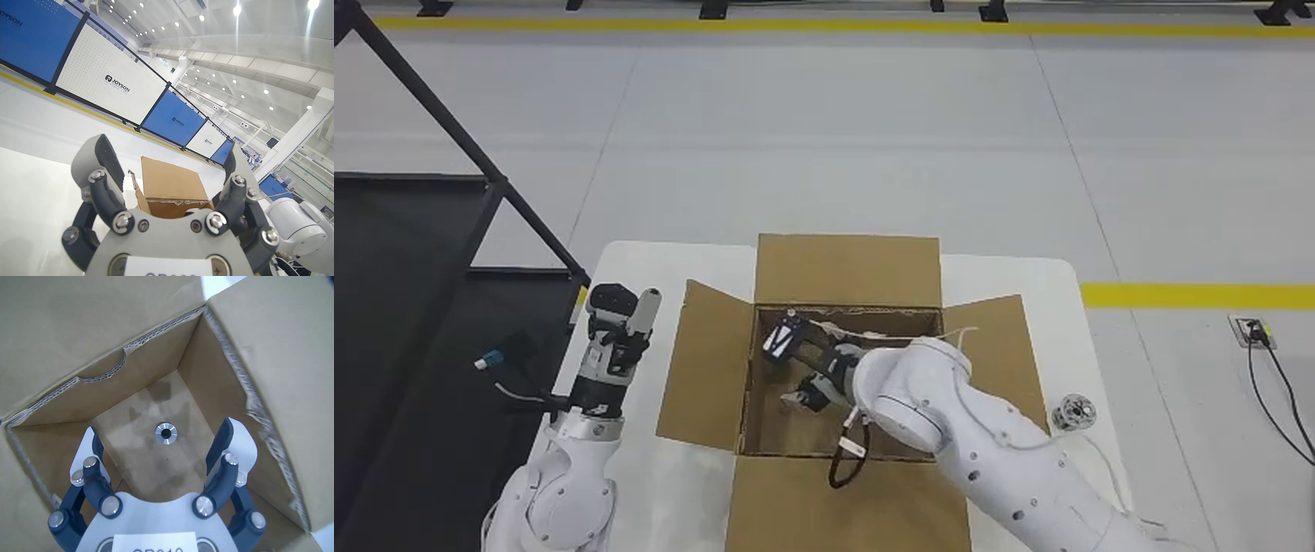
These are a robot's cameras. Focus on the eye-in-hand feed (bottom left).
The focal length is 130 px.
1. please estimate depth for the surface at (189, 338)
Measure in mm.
170mm
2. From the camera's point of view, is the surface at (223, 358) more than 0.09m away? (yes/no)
yes
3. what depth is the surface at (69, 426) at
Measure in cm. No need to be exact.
20cm
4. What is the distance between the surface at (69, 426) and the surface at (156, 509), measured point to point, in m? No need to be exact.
0.21m
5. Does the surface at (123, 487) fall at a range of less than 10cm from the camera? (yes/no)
no
